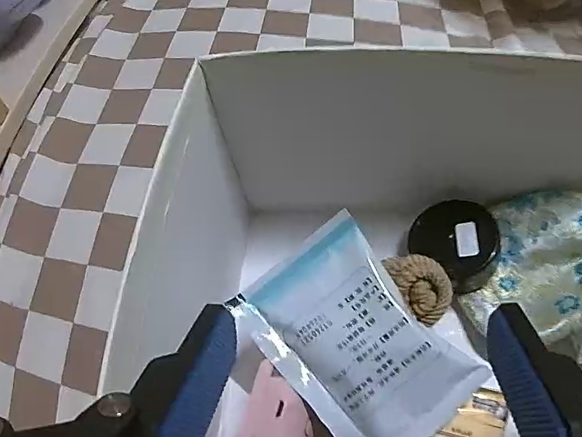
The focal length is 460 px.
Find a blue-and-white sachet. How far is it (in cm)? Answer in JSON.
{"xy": [363, 340], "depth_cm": 18.2}
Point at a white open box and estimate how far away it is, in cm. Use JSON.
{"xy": [461, 99], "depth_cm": 19.8}
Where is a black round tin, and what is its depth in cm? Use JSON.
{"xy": [455, 242], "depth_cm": 23.1}
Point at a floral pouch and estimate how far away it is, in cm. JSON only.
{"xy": [574, 258], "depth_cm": 22.4}
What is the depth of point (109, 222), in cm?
26.5
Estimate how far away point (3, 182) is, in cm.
28.3
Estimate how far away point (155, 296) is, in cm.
13.9
